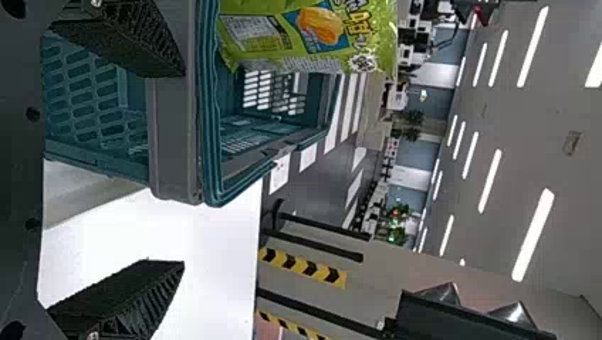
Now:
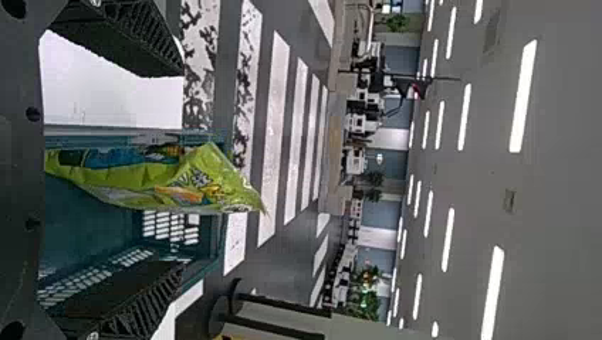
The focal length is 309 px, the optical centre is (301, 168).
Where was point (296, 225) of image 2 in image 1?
[334, 157]
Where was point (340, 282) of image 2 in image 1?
[370, 216]
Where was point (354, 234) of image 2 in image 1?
[387, 172]
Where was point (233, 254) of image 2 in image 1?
[278, 175]
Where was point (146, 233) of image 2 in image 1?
[248, 101]
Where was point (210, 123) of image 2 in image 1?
hidden
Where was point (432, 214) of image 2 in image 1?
[474, 156]
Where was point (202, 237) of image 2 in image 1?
[308, 107]
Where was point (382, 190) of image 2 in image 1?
[421, 130]
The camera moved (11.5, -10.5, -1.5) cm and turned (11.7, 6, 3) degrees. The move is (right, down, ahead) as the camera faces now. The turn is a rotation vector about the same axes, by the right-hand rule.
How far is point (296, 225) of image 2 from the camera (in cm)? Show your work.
In image 1: (334, 157)
Lens distortion: small
Without the rotation = (334, 157) rotated by (-11.7, -6, -3) degrees = (303, 220)
Disparity in x = 303 - 296 = 7 px, too small to triangulate
Depth by eye ≈ 490.7 cm
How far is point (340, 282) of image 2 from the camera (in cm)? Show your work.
In image 1: (370, 216)
Lens distortion: small
Without the rotation = (370, 216) rotated by (-11.7, -6, -3) degrees = (344, 279)
Disparity in x = 344 - 340 = 4 px, too small to triangulate
Depth by eye ≈ 939.5 cm
